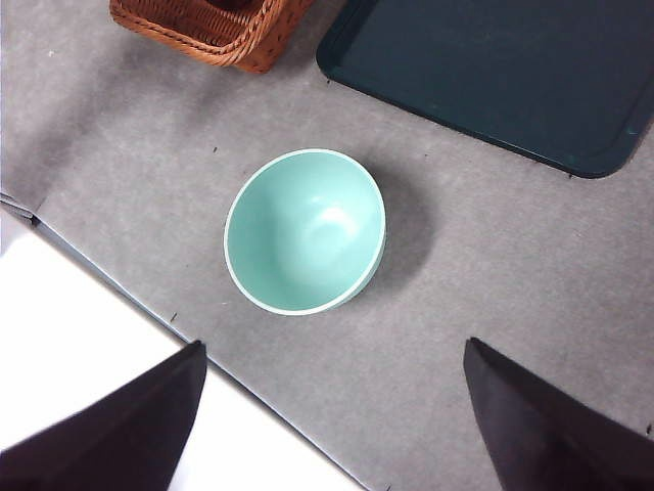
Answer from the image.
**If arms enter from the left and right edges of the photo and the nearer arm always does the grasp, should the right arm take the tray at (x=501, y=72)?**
Yes.

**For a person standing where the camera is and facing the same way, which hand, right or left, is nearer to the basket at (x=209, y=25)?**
Left.

